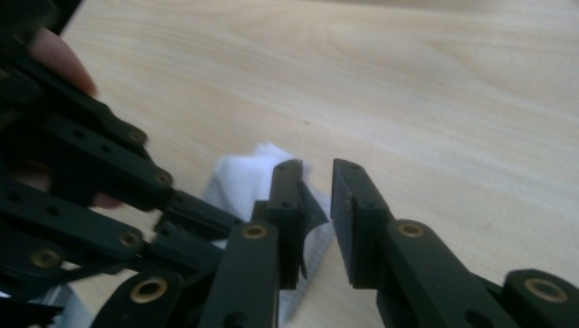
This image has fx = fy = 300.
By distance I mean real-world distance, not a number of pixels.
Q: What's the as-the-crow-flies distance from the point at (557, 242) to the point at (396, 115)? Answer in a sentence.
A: My estimate is 9.1 centimetres.
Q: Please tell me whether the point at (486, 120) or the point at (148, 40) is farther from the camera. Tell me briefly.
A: Probably the point at (148, 40).
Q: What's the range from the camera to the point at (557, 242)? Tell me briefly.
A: Somewhere near 12.3 centimetres.
